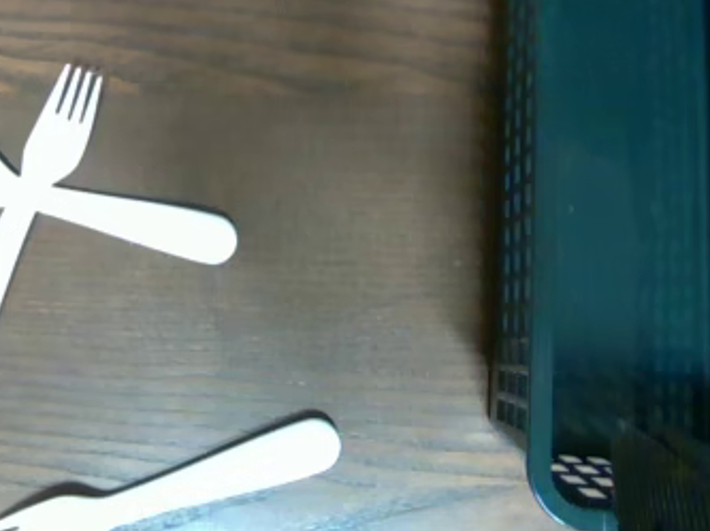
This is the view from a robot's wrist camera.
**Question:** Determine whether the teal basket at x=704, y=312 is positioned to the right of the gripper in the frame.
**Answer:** Yep.

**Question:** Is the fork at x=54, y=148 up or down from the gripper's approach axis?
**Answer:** Down.

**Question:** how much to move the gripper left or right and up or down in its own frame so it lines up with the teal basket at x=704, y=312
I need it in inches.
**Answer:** 7.7 in to the right / 4.3 in down.

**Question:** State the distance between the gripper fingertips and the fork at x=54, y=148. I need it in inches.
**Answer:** 10.2 in.

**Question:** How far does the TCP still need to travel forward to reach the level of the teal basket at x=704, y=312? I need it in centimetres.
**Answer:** 19.5 cm.

